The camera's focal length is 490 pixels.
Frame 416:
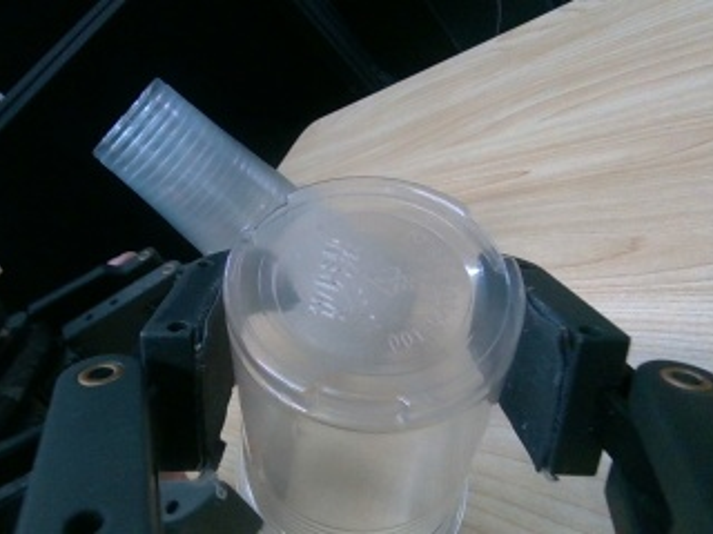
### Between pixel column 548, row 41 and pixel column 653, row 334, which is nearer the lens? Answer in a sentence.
Pixel column 653, row 334 sits closer.

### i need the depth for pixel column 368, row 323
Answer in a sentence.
That's 8.6 cm.

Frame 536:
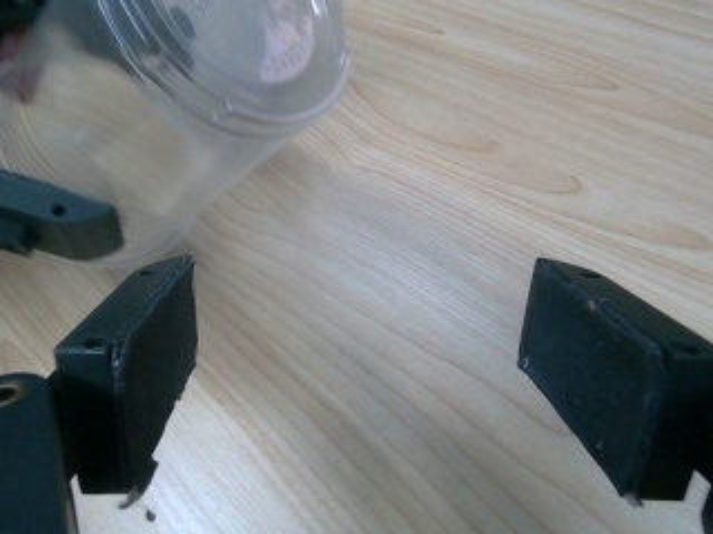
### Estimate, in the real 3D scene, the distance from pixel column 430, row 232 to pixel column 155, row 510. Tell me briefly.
Around 15.5 cm.

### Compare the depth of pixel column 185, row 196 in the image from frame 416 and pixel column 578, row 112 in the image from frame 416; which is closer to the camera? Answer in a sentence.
Pretty sure it's pixel column 185, row 196 in the image from frame 416.

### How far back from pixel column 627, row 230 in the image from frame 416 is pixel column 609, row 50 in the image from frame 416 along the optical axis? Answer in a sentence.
It's 9.5 cm farther away.

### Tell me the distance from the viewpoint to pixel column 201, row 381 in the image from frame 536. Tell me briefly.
Approximately 19.1 cm.

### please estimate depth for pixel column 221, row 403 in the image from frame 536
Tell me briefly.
Looks like 18.6 cm.

